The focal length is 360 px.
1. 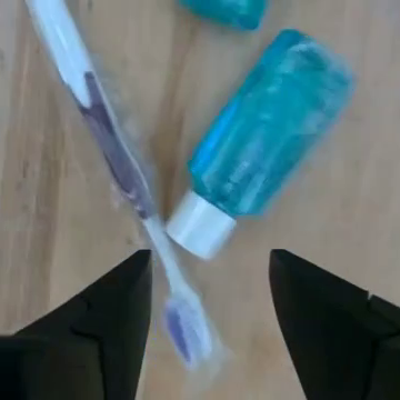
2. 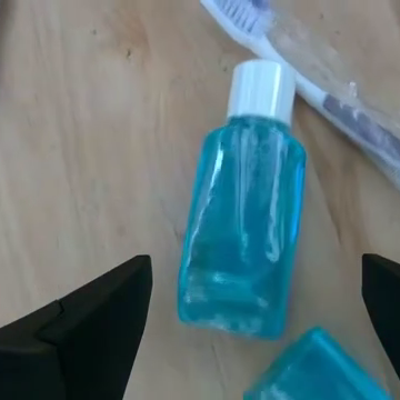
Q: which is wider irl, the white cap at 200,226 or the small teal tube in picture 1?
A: The small teal tube.
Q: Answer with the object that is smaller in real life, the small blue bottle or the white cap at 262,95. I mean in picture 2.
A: The white cap.
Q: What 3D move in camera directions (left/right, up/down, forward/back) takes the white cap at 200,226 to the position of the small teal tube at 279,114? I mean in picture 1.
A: Right 0.030 m, up 0.043 m, back 0.008 m.
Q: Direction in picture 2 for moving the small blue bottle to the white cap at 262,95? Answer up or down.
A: Up.
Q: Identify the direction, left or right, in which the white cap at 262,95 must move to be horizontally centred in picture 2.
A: Left.
